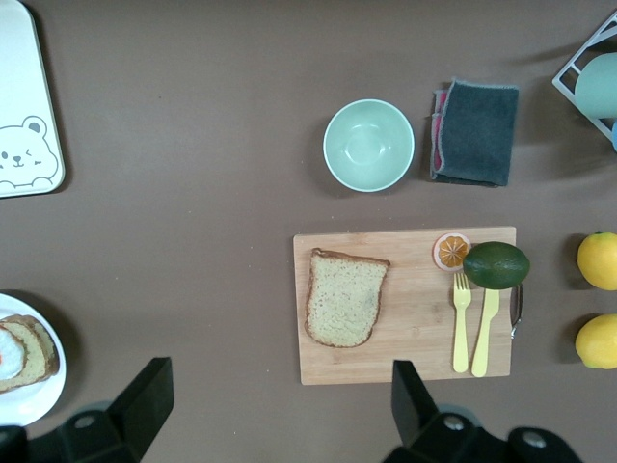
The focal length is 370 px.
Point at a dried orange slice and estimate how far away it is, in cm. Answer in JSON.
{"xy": [453, 246], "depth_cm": 54.4}
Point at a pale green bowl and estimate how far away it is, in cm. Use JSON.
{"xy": [369, 134], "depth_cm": 52.6}
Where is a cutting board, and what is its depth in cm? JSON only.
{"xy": [415, 327], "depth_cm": 57.0}
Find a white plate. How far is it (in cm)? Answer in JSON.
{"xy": [24, 404], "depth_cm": 59.1}
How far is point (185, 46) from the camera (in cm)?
52.3
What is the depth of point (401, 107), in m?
0.533
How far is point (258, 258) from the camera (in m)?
0.569
